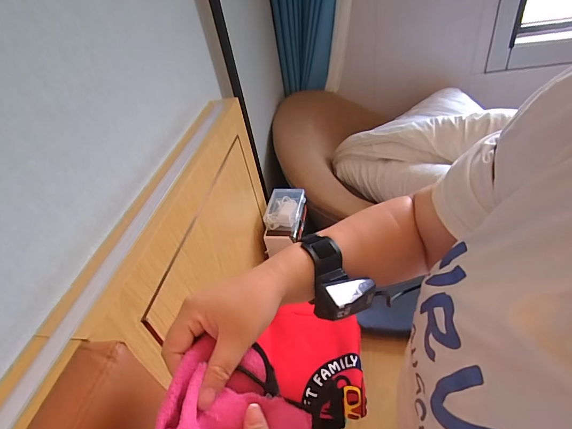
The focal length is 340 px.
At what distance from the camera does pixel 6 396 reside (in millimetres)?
323

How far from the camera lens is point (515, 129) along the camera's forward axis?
273 mm

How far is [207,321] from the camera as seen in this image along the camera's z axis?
295mm

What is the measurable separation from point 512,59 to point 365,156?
0.87 metres

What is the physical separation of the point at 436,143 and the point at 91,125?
36.60 inches

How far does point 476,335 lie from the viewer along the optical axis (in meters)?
0.24

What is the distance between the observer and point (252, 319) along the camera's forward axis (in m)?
0.31

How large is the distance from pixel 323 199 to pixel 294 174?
14.7cm

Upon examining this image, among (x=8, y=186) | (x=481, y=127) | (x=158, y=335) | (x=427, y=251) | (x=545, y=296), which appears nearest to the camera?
(x=545, y=296)

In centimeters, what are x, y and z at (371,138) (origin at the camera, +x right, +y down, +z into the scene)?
(28.7, -25.3, 113.2)

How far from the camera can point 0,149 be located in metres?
0.34

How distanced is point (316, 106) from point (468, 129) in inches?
25.78

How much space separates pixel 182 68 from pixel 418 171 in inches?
27.22

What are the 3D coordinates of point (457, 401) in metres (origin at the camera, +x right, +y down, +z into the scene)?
(0.126, 0.137, 0.248)

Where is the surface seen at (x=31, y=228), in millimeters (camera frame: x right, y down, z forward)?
(-274, 15, 365)

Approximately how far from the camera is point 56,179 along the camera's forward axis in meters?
0.40

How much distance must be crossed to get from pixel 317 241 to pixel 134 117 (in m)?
0.38

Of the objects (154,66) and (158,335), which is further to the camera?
(154,66)

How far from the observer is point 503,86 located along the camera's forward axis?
1546 mm

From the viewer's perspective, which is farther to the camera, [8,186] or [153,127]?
[153,127]

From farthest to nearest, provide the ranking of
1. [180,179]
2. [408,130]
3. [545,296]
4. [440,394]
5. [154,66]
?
[408,130] > [154,66] > [180,179] > [440,394] > [545,296]

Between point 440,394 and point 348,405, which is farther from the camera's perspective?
point 348,405

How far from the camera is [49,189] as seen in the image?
389 millimetres
